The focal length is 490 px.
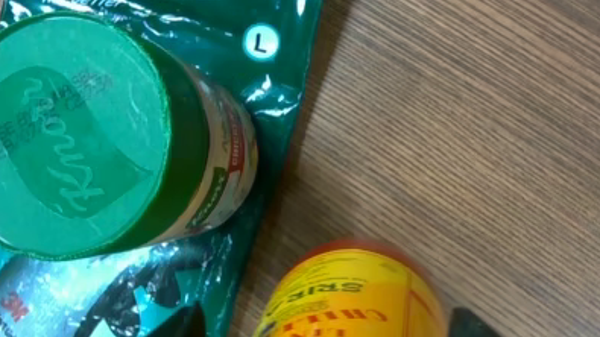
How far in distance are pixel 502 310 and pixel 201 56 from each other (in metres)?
0.163

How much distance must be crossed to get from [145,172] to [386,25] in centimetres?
12.7

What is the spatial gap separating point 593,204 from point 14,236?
202mm

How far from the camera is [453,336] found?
0.088 meters

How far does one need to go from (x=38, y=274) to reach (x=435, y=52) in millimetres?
193

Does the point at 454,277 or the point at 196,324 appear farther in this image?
the point at 454,277

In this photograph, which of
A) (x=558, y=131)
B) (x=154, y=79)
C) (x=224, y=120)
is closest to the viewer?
(x=154, y=79)

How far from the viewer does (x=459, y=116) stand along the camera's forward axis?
0.202 metres

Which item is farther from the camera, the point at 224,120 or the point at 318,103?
the point at 318,103

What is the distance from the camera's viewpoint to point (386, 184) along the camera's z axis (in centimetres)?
20.7

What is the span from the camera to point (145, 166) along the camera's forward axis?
0.415 feet

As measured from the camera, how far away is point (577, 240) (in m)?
0.194

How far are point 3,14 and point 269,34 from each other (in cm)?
12.1

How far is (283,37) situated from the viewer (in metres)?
0.202

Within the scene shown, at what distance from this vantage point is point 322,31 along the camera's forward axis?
21.2cm

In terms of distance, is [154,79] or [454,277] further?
[454,277]

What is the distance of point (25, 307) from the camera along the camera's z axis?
0.707 feet

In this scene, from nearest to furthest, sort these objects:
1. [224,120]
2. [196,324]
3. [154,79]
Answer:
1. [196,324]
2. [154,79]
3. [224,120]

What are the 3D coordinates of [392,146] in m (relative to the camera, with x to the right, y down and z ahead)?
(0.039, -0.009, 0.207)

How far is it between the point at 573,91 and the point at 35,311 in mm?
242

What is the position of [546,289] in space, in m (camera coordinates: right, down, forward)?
(0.100, 0.049, 0.196)

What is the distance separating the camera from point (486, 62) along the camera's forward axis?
200mm

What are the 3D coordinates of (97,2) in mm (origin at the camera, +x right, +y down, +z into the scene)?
(-87, -72, 214)
